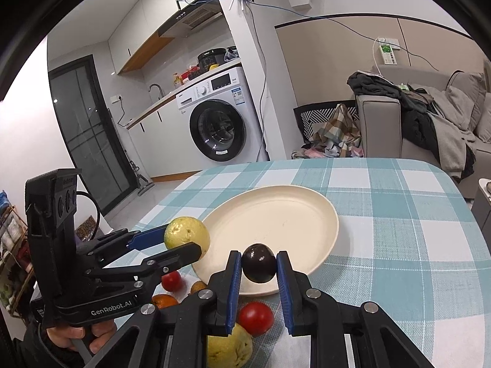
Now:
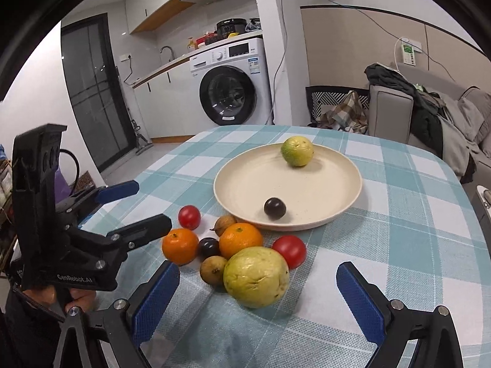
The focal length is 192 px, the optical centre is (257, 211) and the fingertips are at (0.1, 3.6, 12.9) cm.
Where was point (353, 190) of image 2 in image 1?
[331, 236]
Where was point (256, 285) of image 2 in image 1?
[215, 358]
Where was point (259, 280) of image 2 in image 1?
[216, 354]
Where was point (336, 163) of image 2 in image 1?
[314, 204]
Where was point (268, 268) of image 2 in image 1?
[224, 344]
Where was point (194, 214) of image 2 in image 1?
[174, 277]
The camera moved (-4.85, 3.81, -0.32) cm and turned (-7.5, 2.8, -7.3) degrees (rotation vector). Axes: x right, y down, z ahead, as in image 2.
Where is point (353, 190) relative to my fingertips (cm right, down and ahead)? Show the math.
Same point in image 1: (331, 236)
Lens distortion: too large to triangulate
Estimated depth ≈ 21.5 cm
Right of the camera ≈ 11.9 cm
Down from the camera ≈ -2.6 cm
Offset = (right, down, depth) - fingertips = (11.9, -2.6, 21.5) - (0.1, 3.6, 12.9) = (11.8, -6.2, 8.6) cm
If I closed now, would that point be between the fingertips? no
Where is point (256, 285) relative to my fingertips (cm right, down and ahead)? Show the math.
Same point in image 1: (215, 358)
Lens distortion: too large to triangulate
Estimated depth ≈ 12.2 cm
Right of the camera ≈ -0.1 cm
Down from the camera ≈ 5.0 cm
Offset = (right, down, depth) - fingertips = (-0.1, 5.0, 12.2) - (0.1, 3.6, 12.9) = (-0.2, 1.4, -0.7) cm
If I closed now, would that point be between the fingertips? maybe
